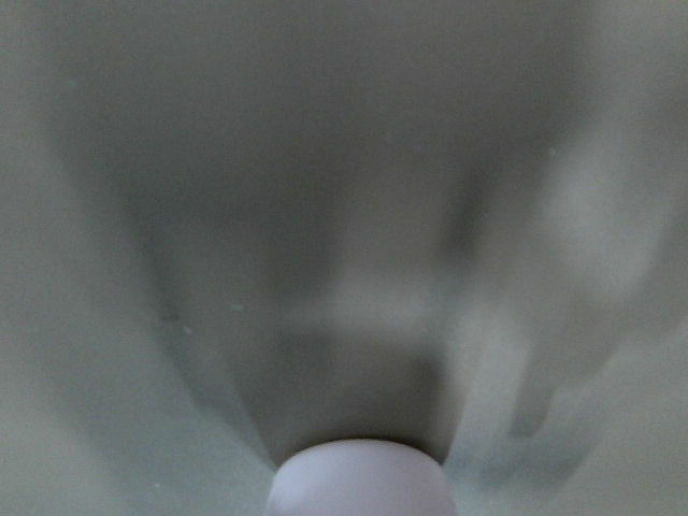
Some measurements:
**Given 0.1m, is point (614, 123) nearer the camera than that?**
yep

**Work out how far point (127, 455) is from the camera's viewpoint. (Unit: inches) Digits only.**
6.3

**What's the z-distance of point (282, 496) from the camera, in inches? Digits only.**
5.7

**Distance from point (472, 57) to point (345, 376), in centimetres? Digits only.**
8.5

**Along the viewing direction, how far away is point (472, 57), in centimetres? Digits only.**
7.3

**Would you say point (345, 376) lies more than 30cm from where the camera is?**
nope

